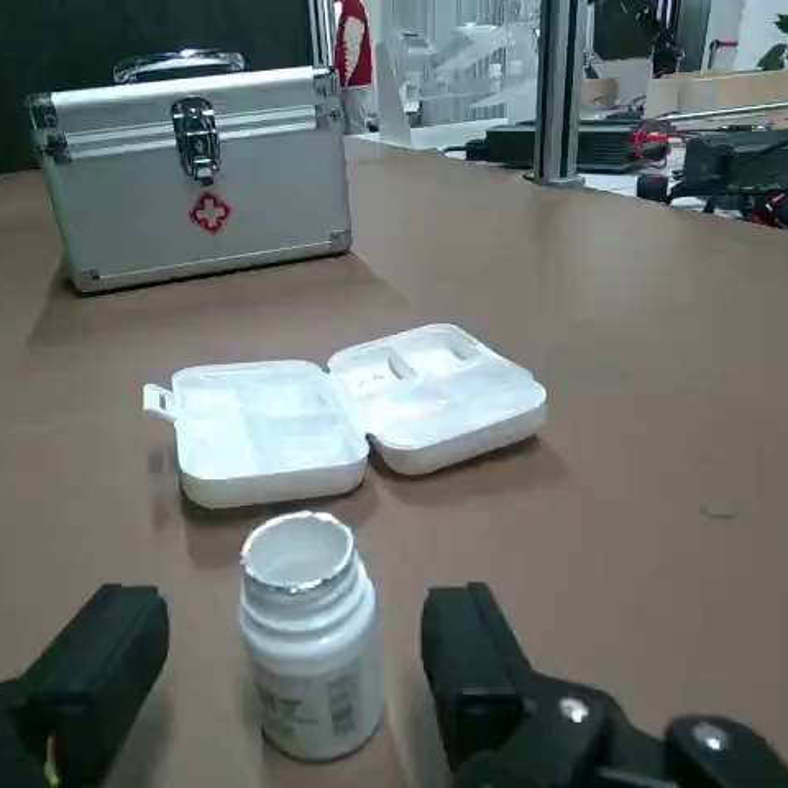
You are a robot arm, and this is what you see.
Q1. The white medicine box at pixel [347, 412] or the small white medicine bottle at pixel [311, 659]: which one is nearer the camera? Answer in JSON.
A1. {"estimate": "small white medicine bottle"}

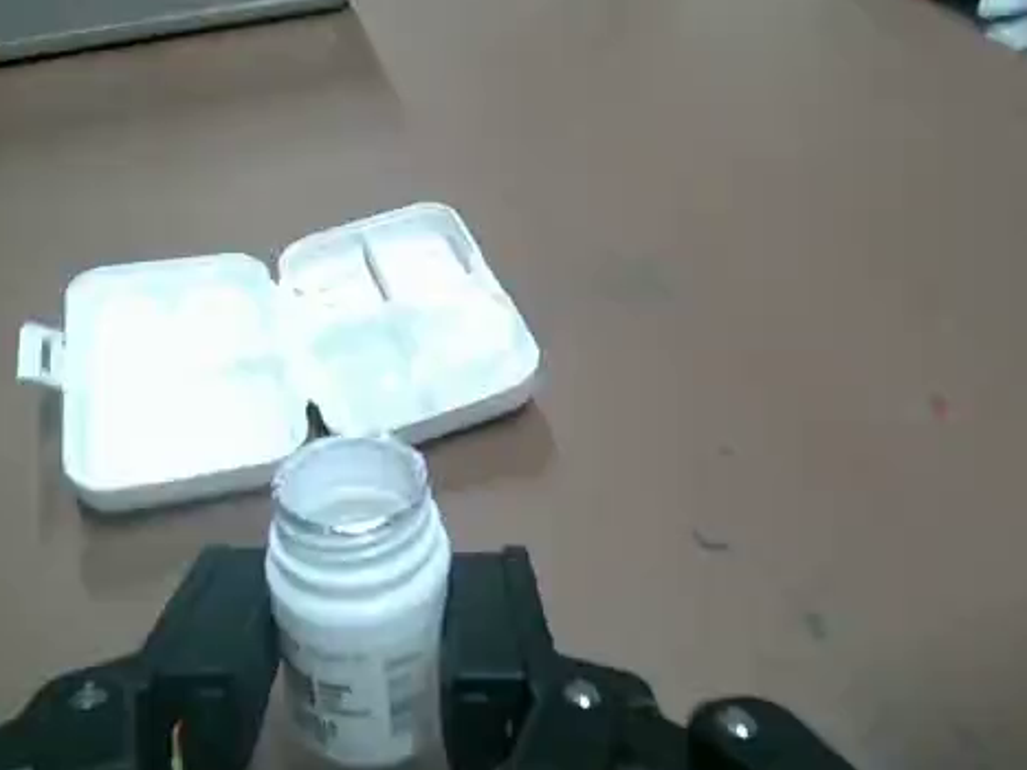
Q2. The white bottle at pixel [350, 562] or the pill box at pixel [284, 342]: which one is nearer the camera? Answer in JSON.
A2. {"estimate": "white bottle"}

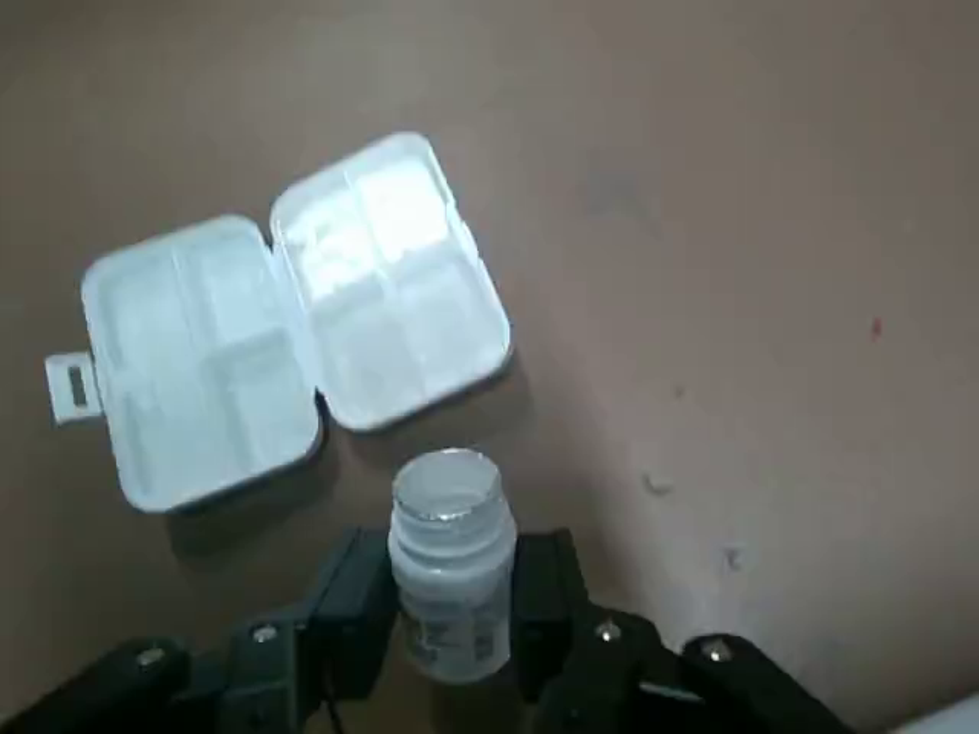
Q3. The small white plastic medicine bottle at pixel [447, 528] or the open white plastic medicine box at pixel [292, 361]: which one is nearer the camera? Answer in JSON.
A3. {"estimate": "small white plastic medicine bottle"}

